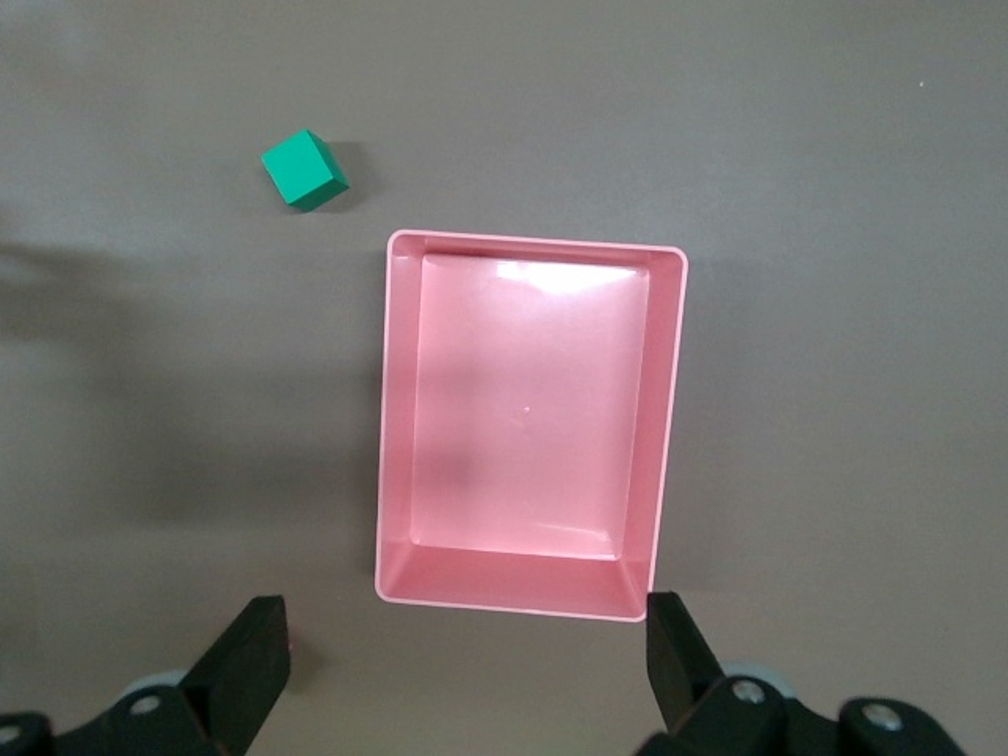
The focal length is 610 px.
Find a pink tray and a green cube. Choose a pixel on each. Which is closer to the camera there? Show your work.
Pink tray: pixel (533, 347), depth ≈ 60.3 cm
Green cube: pixel (306, 174), depth ≈ 54.2 cm
Depths: 54.2 < 60.3
Answer: green cube
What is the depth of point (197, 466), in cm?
63.6
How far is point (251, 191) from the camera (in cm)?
59.5
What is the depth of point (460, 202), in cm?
58.8
